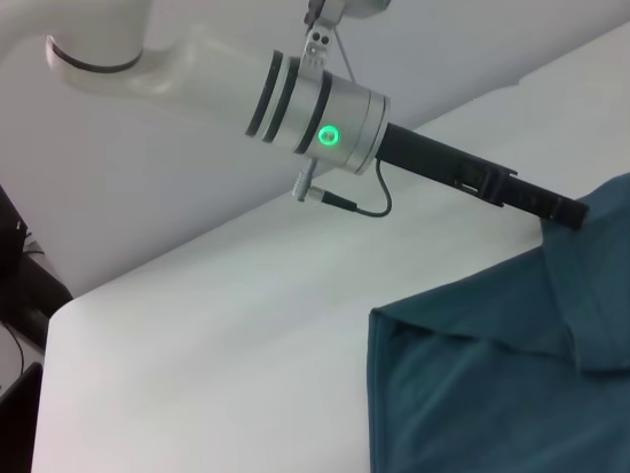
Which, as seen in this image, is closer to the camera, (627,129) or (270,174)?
(627,129)

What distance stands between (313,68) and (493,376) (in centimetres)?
22.3

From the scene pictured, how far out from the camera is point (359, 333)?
496 mm

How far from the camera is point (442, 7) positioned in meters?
0.80

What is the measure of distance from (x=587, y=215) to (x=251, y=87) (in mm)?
249

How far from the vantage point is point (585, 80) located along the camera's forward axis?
29.82 inches

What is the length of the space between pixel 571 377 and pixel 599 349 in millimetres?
23

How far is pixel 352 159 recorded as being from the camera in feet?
1.55

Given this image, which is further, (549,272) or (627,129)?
(627,129)

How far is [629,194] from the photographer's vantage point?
1.588ft

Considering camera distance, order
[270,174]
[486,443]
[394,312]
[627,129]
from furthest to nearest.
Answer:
[270,174]
[627,129]
[394,312]
[486,443]

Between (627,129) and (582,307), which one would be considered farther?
(627,129)

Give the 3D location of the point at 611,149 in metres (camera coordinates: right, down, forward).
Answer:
(0.255, -0.075, 0.596)

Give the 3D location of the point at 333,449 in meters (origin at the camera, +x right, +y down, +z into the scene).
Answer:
(0.011, 0.123, 0.404)

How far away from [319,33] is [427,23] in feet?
1.27

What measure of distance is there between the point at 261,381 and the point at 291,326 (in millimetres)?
62

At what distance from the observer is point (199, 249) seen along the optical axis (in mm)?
764

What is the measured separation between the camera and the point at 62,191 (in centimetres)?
74.1

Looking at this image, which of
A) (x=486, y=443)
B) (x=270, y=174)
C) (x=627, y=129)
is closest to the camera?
(x=486, y=443)

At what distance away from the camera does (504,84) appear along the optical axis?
871 millimetres

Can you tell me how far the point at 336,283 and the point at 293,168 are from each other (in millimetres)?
271

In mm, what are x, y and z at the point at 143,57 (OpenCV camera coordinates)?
(-107, -112, 437)

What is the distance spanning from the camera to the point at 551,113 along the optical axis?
71.4 cm
